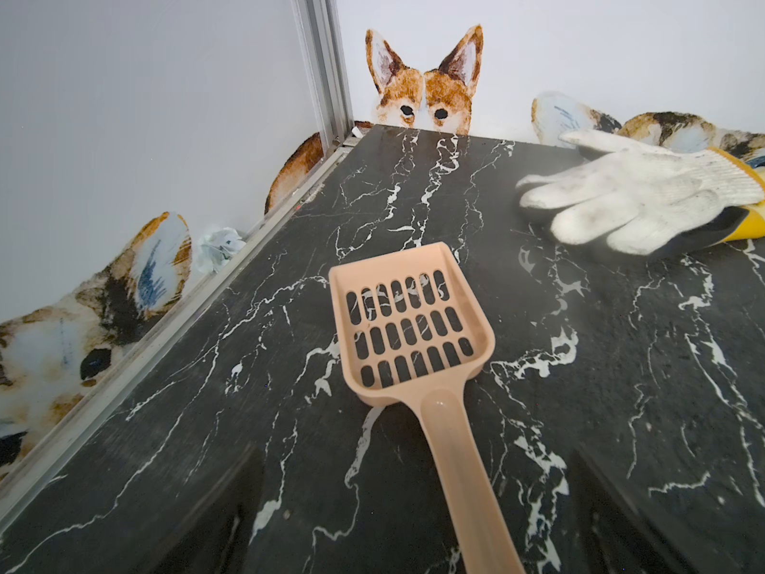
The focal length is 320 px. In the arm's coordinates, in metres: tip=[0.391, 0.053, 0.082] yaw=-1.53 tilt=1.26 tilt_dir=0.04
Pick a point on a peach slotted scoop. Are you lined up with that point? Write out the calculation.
Peach slotted scoop: pixel (405, 334)
Spot straight below the gripper: (423, 523)
Offset right in the image ≈ -0.011 m
Offset up in the image ≈ 0.096 m
Image right, in the arm's axes = (cos(yaw), sin(yaw)) = (cos(-1.53), sin(-1.53)) = (0.041, -0.999)
Image up, in the arm's axes = (-sin(yaw), cos(yaw)) = (0.999, 0.041)
Move = offset right × image right + offset up × image up = -0.011 × (0.041, -0.999) + 0.096 × (0.999, 0.041) = (0.095, 0.015) m
New position = tip + move = (0.391, 0.053) + (0.095, 0.015) = (0.486, 0.068) m
Distance to move = √(0.095² + 0.015²) = 0.096 m
Lined up (within 0.02 m)? 0.096 ≥ 0.02, so no
